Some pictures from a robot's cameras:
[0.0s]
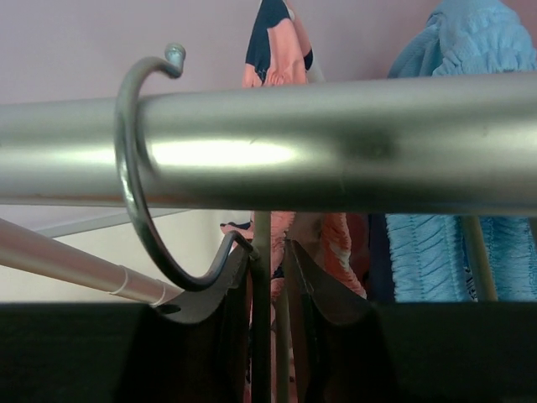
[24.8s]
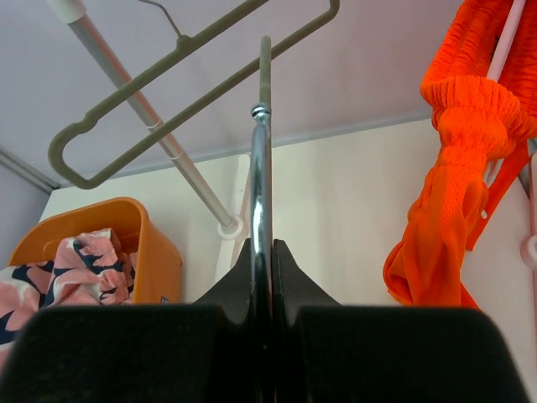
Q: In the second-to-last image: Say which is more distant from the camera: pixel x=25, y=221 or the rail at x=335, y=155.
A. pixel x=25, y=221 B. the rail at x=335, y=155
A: A. pixel x=25, y=221
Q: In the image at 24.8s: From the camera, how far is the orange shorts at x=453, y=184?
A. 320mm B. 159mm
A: B. 159mm
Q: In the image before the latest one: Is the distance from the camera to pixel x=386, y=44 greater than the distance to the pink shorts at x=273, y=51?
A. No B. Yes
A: B. Yes
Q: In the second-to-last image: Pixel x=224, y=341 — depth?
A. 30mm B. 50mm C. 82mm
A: C. 82mm
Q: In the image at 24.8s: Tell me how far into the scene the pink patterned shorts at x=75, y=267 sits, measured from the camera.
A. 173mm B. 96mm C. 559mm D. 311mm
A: C. 559mm
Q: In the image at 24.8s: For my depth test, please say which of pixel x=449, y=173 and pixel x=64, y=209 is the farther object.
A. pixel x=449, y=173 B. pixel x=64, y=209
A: B. pixel x=64, y=209
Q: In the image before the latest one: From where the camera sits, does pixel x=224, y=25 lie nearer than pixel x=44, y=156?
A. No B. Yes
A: A. No
